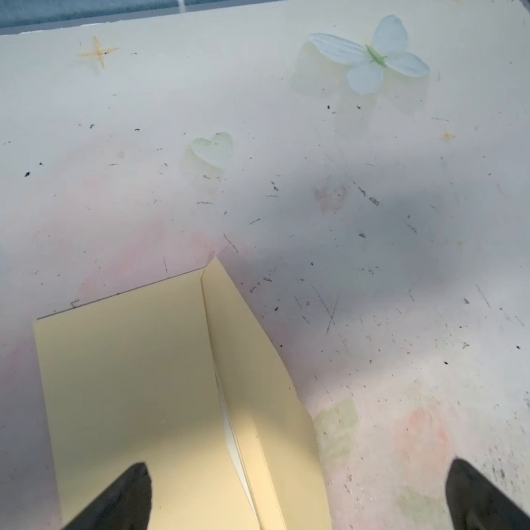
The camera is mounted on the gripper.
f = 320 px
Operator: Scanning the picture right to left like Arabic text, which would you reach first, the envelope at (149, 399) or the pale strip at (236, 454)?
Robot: the pale strip
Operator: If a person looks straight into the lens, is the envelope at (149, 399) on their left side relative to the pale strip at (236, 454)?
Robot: no
